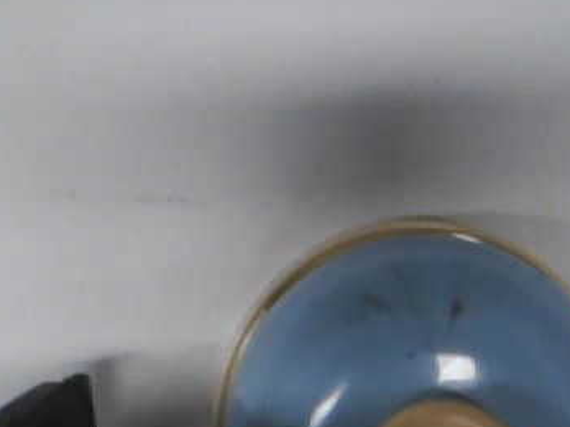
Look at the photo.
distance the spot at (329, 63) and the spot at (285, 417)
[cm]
Best guess: 6.4 cm.
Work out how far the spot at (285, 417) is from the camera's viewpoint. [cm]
10.2 cm or so.
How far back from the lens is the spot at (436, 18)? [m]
It's roughly 0.139 m from the lens.
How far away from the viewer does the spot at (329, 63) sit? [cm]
Estimated at 13.9 cm.
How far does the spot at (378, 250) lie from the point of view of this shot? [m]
It's 0.112 m away.
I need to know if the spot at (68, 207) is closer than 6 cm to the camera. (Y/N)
N
